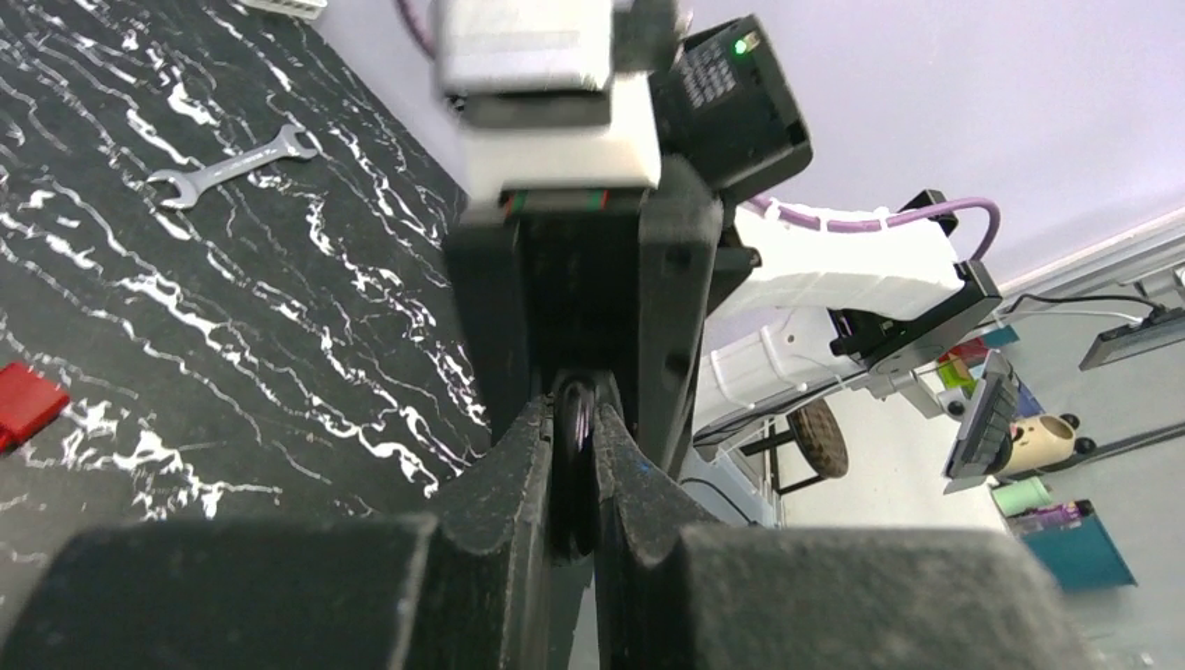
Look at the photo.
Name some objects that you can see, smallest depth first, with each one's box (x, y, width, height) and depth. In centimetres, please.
1. silver wrench: [147, 124, 172, 85], 47.3 cm
2. black monitor: [1079, 308, 106, 63], 59.4 cm
3. round stool: [770, 399, 78, 97], 186.8 cm
4. beige container: [998, 415, 78, 61], 251.6 cm

